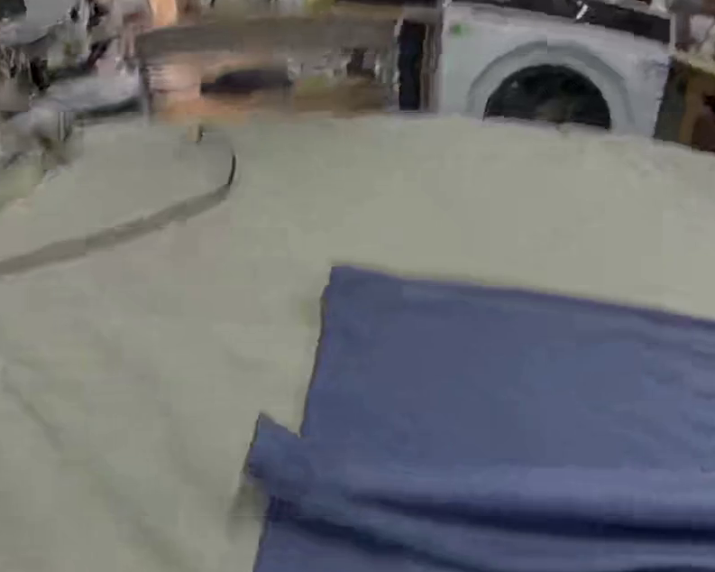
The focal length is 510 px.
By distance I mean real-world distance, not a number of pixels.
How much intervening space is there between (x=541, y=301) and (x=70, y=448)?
0.32m

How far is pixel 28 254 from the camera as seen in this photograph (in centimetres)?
41.5

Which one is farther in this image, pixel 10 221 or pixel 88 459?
pixel 10 221

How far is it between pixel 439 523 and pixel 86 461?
17.9 cm

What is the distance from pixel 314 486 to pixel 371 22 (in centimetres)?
127.9

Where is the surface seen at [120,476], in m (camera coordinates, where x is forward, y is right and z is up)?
(0.221, -0.117, -0.089)

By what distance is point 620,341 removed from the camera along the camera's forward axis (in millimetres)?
328

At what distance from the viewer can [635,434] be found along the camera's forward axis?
255 mm

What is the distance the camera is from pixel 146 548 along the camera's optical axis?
0.19 metres

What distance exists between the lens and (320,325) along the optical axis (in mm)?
326

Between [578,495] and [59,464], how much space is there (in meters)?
0.26

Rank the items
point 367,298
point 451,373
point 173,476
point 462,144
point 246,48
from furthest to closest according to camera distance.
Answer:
1. point 246,48
2. point 462,144
3. point 367,298
4. point 451,373
5. point 173,476

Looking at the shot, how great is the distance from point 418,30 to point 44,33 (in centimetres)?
389.0

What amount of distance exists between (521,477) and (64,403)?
0.833ft

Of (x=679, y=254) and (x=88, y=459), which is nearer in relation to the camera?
(x=88, y=459)

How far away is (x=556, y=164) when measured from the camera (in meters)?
0.65

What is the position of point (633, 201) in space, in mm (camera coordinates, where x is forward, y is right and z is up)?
(568, 329, 115)

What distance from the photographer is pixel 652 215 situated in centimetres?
53.5

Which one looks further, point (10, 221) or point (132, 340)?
point (10, 221)

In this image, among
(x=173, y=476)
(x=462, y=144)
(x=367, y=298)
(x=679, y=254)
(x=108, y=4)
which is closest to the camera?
(x=173, y=476)

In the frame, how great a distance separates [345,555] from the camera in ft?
0.64

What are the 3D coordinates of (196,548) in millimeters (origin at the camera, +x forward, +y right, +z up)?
(192, -70, -110)

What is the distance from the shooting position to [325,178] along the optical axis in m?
0.56
